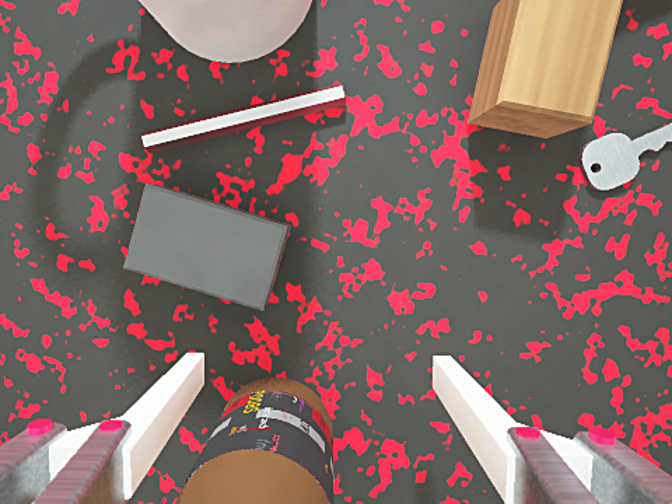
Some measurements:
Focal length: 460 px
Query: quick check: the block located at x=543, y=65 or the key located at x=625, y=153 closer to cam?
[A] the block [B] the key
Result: [A]
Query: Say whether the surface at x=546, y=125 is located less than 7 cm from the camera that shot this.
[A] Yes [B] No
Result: [B]
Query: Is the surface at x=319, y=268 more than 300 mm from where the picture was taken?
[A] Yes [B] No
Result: [B]
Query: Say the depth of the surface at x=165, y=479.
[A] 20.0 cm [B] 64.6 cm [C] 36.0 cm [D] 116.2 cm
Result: [A]
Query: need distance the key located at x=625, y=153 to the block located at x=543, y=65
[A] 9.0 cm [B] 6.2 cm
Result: [B]
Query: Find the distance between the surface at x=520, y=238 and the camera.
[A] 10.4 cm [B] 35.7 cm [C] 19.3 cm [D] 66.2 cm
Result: [C]
